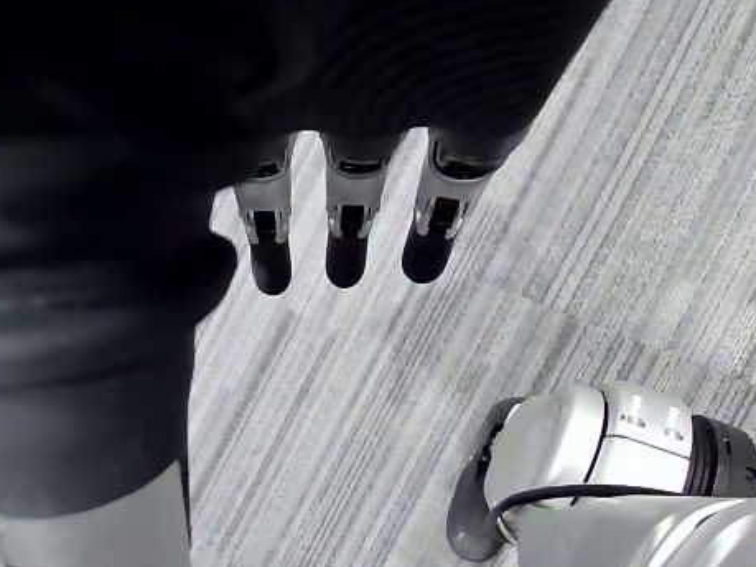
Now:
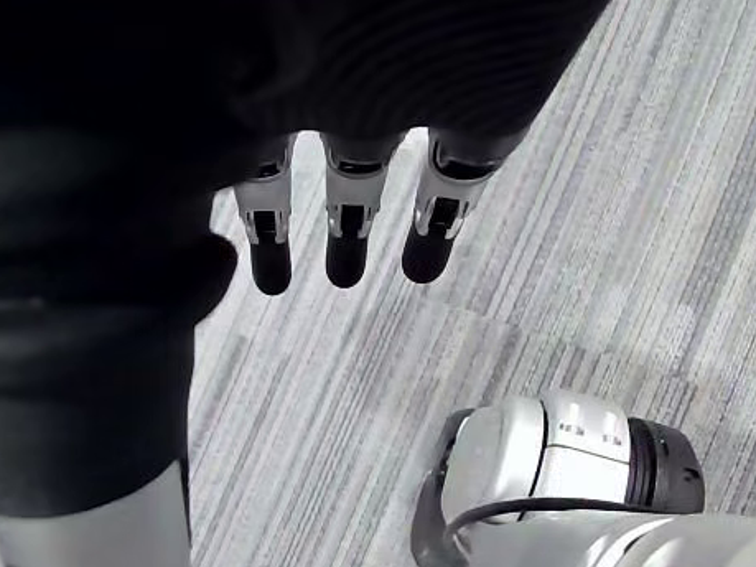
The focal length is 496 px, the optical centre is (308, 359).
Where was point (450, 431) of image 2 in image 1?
[496, 418]
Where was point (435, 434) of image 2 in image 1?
[479, 421]
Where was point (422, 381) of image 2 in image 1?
[470, 367]
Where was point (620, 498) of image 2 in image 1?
[678, 490]
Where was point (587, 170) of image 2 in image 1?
[662, 158]
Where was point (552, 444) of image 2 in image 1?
[611, 434]
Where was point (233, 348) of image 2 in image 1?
[280, 322]
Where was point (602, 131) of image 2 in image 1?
[681, 117]
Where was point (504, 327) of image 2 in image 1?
[561, 316]
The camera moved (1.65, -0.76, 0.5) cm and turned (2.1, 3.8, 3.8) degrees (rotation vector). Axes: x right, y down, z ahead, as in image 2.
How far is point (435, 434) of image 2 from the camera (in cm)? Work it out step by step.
In image 1: (479, 421)
Lens distortion: small
Corrected for the turn = (479, 421) rotated by (-2.1, -3.8, -3.8) degrees = (448, 428)
Shift in x = 448 - 435 = 13 px
Pixels from centre = 448 - 308 = 140 px
Depth = (focal length * move right - pixels from centre * move ahead) / shift = (496 * 1.65 - 140 * 0.5) / 13 = (818.4 - 70) / 13 = 748.4 / 13 = 57.6 cm
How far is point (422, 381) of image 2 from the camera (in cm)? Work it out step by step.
In image 1: (470, 367)
Lens distortion: small
Corrected for the turn = (470, 367) rotated by (-2.1, -3.8, -3.8) degrees = (435, 375)
Shift in x = 435 - 422 = 13 px
Pixels from centre = 435 - 308 = 127 px
Depth = (focal length * move right - pixels from centre * move ahead) / shift = (496 * 1.65 - 127 * 0.5) / 13 = (818.4 - 63.5) / 13 = 754.9 / 13 = 58.1 cm
